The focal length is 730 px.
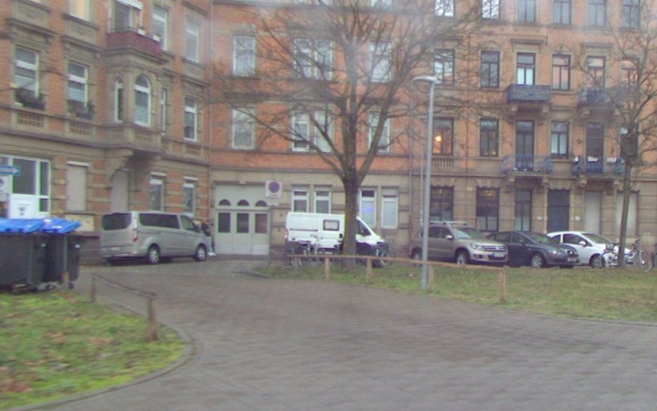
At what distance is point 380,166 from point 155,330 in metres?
28.6

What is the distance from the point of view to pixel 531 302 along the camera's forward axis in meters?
13.4

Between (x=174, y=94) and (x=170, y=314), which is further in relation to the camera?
(x=174, y=94)

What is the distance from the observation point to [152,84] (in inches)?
1289

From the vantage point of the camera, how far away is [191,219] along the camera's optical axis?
99.5 feet

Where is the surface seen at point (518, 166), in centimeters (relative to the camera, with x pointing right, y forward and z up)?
(989, 3712, 198)

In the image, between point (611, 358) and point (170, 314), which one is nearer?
point (611, 358)

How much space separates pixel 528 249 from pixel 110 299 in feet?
51.9

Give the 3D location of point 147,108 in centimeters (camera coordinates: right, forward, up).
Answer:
(-769, 3267, 394)

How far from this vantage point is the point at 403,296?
565 inches

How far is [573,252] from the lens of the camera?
2480cm

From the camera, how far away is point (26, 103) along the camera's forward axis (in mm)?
28334

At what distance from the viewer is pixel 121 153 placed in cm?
3135

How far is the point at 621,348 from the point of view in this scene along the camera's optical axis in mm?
8674

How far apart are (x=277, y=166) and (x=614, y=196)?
59.3 ft

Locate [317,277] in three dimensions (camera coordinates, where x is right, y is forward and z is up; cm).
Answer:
(-25, 1993, -191)

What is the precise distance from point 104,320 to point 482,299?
6843mm

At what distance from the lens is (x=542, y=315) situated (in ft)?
37.9

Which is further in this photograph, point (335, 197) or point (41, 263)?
point (335, 197)

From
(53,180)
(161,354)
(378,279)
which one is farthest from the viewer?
(53,180)

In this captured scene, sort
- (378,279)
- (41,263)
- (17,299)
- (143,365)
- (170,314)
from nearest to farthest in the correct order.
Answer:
(143,365)
(170,314)
(17,299)
(41,263)
(378,279)

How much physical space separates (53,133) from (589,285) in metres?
21.0

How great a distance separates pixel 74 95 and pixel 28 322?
71.5ft
